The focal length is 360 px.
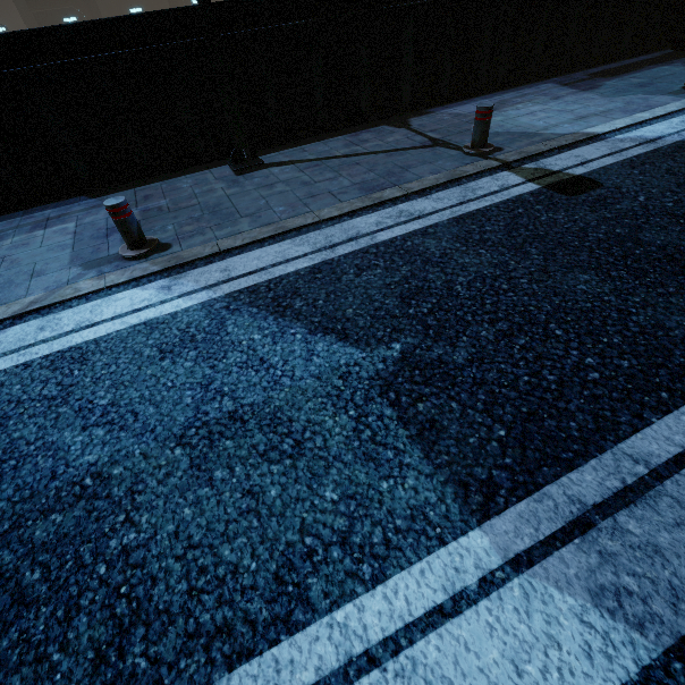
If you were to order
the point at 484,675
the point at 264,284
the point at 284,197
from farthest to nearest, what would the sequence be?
the point at 284,197, the point at 264,284, the point at 484,675

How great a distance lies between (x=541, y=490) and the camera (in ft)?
6.39

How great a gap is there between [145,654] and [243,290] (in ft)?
8.97

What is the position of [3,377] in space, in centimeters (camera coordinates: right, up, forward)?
(-281, -29, 295)

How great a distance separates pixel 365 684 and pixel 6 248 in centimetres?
617

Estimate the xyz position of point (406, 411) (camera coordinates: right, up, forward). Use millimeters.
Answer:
(418, -452, 2379)

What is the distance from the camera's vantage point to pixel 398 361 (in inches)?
106

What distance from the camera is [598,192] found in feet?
14.2

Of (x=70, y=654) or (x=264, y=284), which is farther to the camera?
(x=264, y=284)

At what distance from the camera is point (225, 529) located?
76.0 inches

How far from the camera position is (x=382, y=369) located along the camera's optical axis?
2658 mm

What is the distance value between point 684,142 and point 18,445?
8.20 metres

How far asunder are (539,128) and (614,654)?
23.0 feet

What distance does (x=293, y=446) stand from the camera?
226 centimetres

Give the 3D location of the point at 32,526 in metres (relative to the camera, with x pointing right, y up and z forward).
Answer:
(-1.78, -1.06, 2.02)

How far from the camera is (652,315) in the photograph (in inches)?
111

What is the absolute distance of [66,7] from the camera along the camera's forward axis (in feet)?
135

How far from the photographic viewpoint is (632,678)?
4.69ft

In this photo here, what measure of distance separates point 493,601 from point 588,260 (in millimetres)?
3049

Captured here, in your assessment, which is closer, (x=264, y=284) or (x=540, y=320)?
(x=540, y=320)

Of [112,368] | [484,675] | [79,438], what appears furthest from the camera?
[112,368]

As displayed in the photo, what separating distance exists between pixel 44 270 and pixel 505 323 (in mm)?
4995
